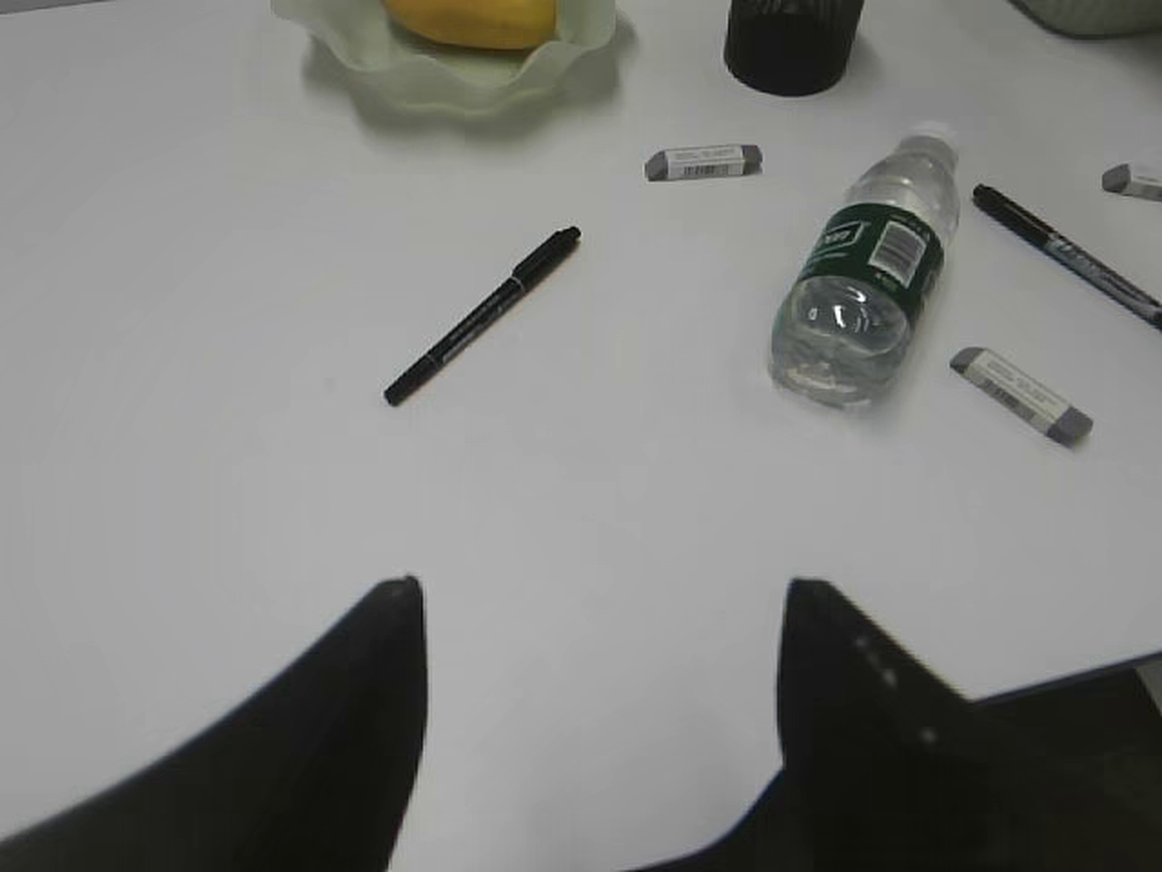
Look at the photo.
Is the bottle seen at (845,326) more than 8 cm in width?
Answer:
Nope.
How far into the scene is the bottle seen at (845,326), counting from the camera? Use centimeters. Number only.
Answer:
39.0
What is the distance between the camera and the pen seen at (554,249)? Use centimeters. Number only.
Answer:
46.8
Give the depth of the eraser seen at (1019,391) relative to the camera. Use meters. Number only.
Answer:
0.418
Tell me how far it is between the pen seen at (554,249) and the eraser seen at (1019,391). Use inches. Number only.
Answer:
9.3
